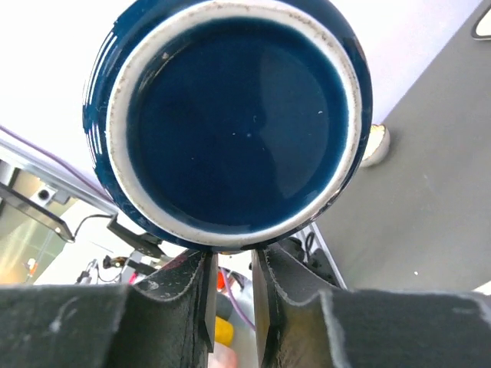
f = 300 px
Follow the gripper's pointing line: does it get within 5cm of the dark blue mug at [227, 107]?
no
